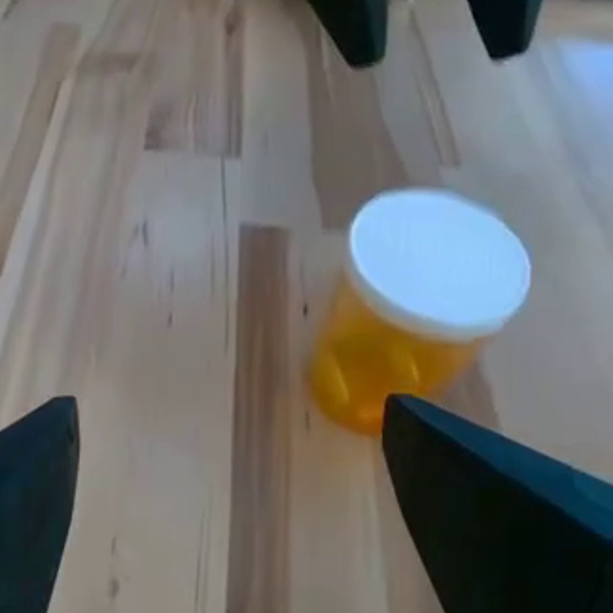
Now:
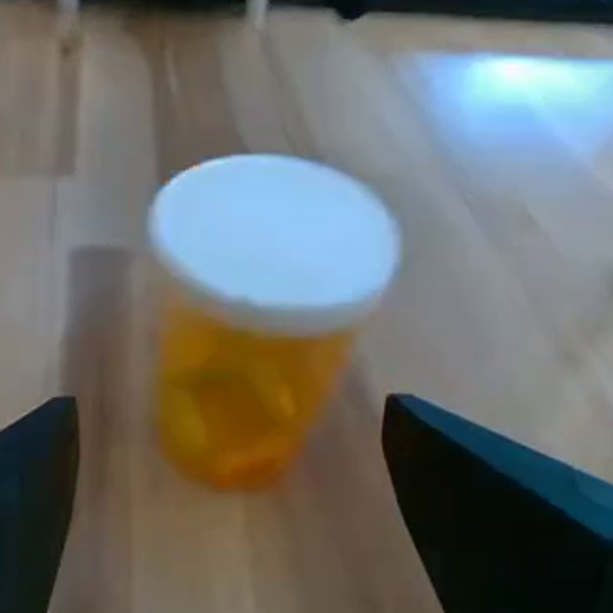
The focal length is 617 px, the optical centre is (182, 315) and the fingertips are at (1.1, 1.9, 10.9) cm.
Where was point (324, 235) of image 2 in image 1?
[474, 265]
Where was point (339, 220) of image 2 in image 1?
[487, 253]
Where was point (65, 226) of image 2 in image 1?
[235, 204]
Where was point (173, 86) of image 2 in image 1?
[325, 66]
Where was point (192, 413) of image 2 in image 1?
[338, 374]
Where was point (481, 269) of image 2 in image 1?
[595, 273]
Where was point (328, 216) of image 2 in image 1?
[478, 249]
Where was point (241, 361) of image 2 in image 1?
[382, 341]
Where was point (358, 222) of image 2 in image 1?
[499, 258]
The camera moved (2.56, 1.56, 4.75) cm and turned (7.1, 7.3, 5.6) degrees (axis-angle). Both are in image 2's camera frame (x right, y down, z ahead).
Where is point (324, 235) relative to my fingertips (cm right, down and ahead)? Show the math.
In image 1: (474, 265)
Lens distortion: small
Corrected for the turn = (474, 265) rotated by (-7.1, -7.3, -5.6) degrees = (379, 319)
Shift in y = 319 - 235 = 84 px
Pixels from centre = 319 - 315 = 4 px
Depth = (focal length * move down - pixels from centre * move ahead) / shift = (617 * 1.56 - 4 * 4.75) / 84 = (962.52 - 19) / 84 = 943.52 / 84 = 11.2 cm
Right of the camera = (x - centre x) * depth / focal length = (324 - 182) * 11.2 / 617 = 2.6 cm
Down from the camera = (y - centre y) * depth / focal length = (235 - 315) * 11.2 / 617 = -1.5 cm
From the fingertips = (right, down, depth) - fingertips = (2.6, -1.5, 11.2) - (1.1, 1.9, 10.9) = (1.5, -3.4, 0.3) cm
If I closed now, would that point be between the fingertips? no
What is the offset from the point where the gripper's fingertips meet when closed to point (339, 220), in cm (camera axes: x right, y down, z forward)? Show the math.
In image 1: (487, 253)
Lens distortion: small
Corrected for the turn = (487, 253) rotated by (-7.1, -7.3, -5.6) degrees = (389, 307)
Shift in y = 307 - 220 = 87 px
Pixels from centre = 307 - 315 = -8 px
Depth = (focal length * move down - pixels from centre * move ahead) / shift = (617 * 1.56 - (-8) * 4.75) / 87 = (962.52 - (-38)) / 87 = 1000.52 / 87 = 11.5 cm
Right of the camera = (x - centre x) * depth / focal length = (339 - 182) * 11.5 / 617 = 2.9 cm
Down from the camera = (y - centre y) * depth / focal length = (220 - 315) * 11.5 / 617 = -1.8 cm
From the fingertips = (right, down, depth) - fingertips = (2.9, -1.8, 11.5) - (1.1, 1.9, 10.9) = (1.8, -3.7, 0.6) cm
If I closed now, would that point be between the fingertips? no
